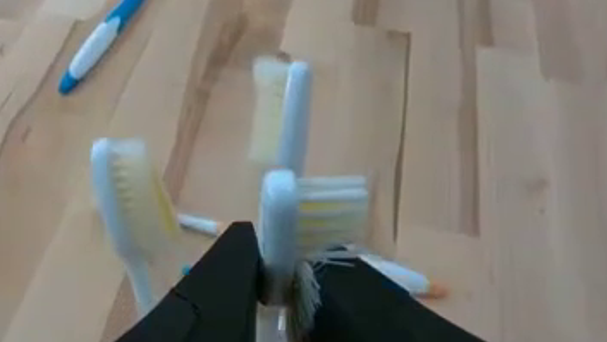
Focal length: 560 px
far object the point at [119, 24] vs the toothbrush @ [281, 222]: The point at [119, 24]
Distance (the toothbrush @ [281, 222], the point at [284, 19]): 12.8in
distance between the point at [12, 322] and the point at [482, 59]: 13.0in
depth of the point at [487, 294]: 11.6in
range to the point at [78, 339]: 9.9in
the point at [482, 59] distance from lens: 15.6in
